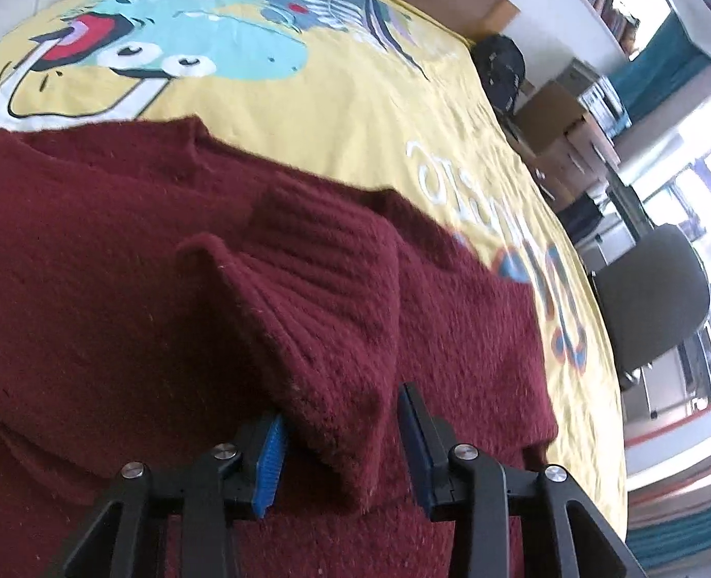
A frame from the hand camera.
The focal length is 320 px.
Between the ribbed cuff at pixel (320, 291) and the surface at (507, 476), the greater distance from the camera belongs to the ribbed cuff at pixel (320, 291).
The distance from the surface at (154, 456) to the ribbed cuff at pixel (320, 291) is 4.3 in.
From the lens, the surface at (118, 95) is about 7.9 in away.
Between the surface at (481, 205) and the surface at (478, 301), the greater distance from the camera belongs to the surface at (481, 205).
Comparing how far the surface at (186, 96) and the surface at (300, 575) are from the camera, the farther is the surface at (186, 96).
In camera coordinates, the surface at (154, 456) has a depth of 4.2 in.
